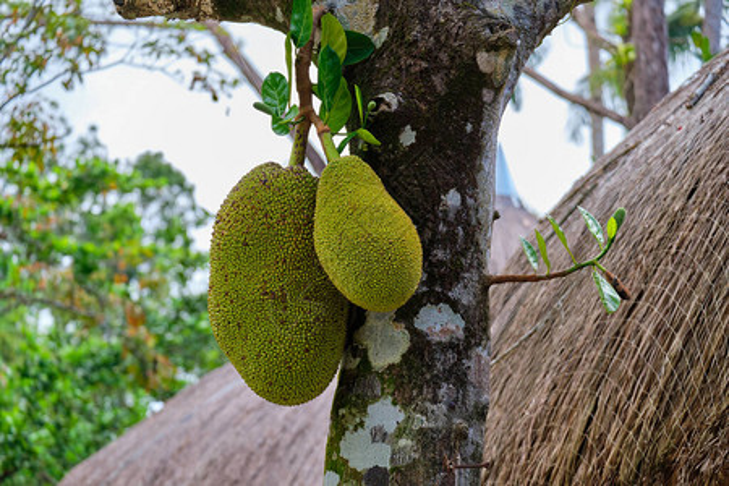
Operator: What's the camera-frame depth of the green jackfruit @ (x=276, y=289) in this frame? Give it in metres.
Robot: 1.812 m
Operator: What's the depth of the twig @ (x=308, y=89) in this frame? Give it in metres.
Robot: 1.888 m
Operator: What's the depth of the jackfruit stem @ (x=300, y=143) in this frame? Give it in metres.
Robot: 1.928 m
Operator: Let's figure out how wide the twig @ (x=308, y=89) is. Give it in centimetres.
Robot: 2.1 cm
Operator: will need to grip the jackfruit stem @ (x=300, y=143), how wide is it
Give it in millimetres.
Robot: 19 mm
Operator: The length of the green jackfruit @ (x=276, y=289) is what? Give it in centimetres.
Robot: 33.5 cm
